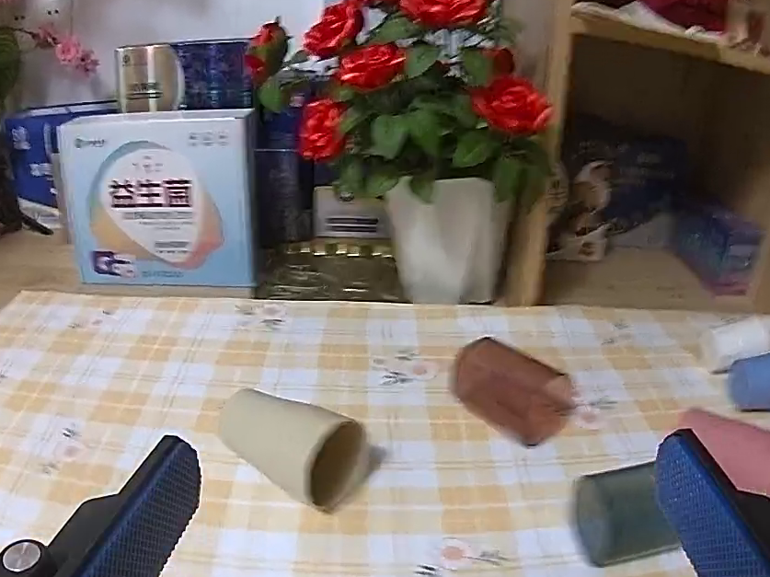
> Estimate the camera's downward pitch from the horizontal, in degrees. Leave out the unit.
27
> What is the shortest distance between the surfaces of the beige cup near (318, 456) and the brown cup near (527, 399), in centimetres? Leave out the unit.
10.9
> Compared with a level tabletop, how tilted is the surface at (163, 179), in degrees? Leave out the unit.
89
